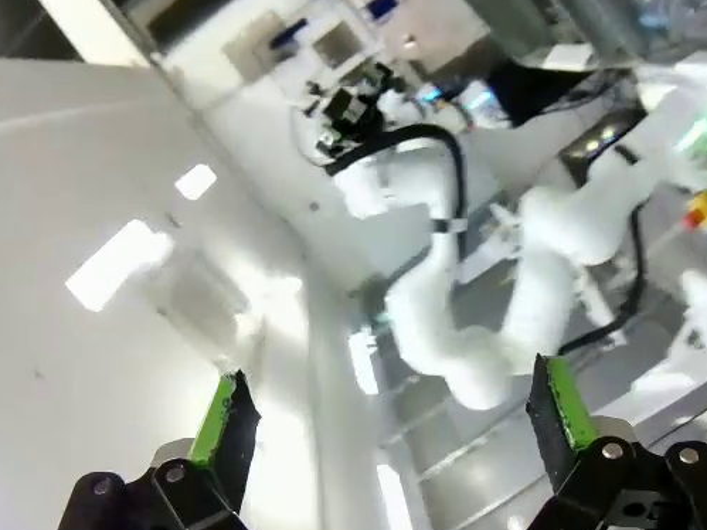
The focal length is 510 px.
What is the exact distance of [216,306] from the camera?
309.2cm

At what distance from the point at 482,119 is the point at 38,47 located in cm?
446.9

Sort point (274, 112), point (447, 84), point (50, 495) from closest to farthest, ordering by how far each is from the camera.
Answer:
point (50, 495), point (447, 84), point (274, 112)

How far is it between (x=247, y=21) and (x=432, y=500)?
15.739 feet

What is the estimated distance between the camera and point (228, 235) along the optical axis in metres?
3.967

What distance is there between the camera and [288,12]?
16.270ft

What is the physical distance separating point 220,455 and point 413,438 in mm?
4250

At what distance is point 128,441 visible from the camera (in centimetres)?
177.8

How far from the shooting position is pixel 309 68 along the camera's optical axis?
527.8 cm

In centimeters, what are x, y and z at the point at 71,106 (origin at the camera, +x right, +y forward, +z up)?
(-184.3, 290.8, 101.3)

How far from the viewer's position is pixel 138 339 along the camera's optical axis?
2234 millimetres

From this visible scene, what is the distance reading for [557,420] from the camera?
0.111 meters

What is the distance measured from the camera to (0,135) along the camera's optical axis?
2.098 metres

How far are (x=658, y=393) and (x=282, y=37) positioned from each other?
512.1 cm

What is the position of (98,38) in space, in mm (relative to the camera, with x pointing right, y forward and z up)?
(-2496, 4256, 2168)

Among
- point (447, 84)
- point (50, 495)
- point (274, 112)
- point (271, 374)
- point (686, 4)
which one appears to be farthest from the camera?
point (274, 112)

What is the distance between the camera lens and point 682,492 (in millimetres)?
79

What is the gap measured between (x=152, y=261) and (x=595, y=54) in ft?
8.574

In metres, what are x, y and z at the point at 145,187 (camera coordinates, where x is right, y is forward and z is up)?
(-1.387, 3.223, 0.507)

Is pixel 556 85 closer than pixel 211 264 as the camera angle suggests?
Yes

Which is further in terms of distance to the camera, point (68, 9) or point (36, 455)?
point (68, 9)

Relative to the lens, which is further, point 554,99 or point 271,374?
point 271,374

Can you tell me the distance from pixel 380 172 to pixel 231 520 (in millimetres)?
769
